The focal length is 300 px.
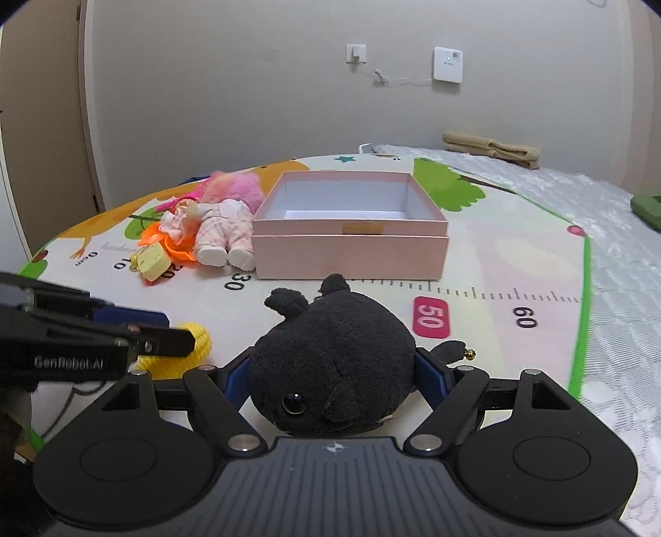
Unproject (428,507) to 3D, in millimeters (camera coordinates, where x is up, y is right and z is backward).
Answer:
(-38, 15, -39)

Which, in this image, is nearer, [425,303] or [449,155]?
[425,303]

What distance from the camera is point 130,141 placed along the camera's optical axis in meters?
1.284

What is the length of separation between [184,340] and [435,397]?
13.9 centimetres

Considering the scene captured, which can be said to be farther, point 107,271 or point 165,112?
point 165,112

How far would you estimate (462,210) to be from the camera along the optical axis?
0.480 m

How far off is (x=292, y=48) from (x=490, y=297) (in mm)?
1313

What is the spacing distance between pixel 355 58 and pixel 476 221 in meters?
1.053

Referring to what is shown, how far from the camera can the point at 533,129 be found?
1095 mm

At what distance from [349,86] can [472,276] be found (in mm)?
1158

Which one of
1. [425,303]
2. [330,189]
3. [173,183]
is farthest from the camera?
[173,183]

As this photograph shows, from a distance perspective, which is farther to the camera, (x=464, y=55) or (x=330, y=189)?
(x=464, y=55)

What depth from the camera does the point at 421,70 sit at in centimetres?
105.6

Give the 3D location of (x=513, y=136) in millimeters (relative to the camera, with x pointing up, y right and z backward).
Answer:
(655, 822, -1137)

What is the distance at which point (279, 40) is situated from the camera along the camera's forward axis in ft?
3.373

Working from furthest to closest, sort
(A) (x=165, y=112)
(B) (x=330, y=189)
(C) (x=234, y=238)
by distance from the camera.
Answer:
1. (A) (x=165, y=112)
2. (B) (x=330, y=189)
3. (C) (x=234, y=238)

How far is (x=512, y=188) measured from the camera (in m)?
0.678

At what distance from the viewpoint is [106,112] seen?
117.8 centimetres

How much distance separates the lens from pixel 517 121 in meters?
1.096

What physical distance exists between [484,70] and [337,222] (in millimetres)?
1290

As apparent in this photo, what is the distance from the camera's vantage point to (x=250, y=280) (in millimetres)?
319

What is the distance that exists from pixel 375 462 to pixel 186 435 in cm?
4.0

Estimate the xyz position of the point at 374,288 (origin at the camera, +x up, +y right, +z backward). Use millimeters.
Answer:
(-10, 39, -304)
